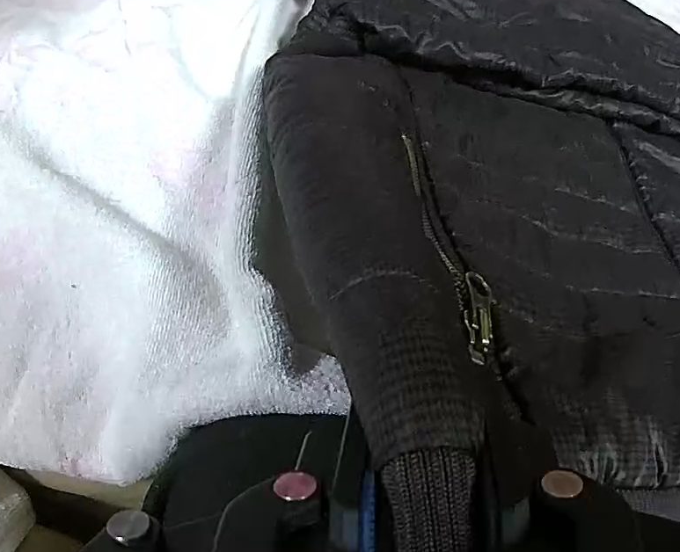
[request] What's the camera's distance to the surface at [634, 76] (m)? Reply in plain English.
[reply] Close to 0.298 m.
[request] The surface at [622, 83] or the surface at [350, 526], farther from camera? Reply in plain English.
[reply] The surface at [622, 83] is farther.
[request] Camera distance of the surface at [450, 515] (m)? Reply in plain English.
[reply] Maybe 0.083 m.
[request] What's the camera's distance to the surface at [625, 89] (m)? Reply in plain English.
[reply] Somewhere near 0.291 m.
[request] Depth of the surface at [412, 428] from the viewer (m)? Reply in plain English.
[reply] Estimated at 0.095 m.
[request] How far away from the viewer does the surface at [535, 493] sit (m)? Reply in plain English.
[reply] 0.076 m, roughly.
